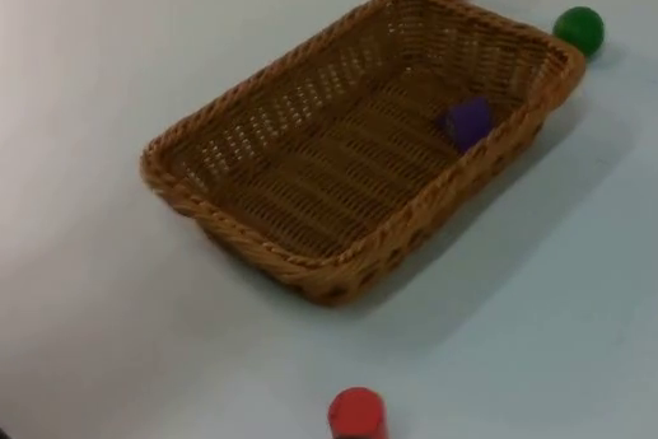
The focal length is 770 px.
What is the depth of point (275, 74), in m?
0.586
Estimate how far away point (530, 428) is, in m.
0.442
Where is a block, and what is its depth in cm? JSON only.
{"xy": [467, 121], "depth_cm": 58.1}
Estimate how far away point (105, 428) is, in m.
0.459
